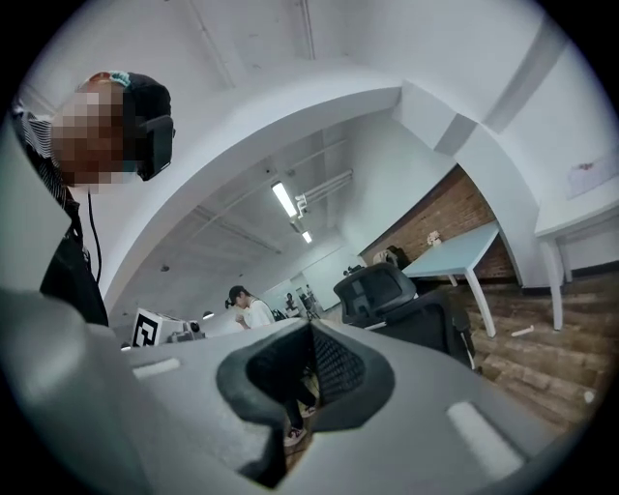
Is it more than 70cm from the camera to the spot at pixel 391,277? No.
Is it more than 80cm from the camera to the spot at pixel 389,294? No.
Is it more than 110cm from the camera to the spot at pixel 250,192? Yes.
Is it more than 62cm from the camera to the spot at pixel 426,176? Yes.
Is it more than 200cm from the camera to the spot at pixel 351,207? Yes.
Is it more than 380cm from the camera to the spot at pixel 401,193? No.
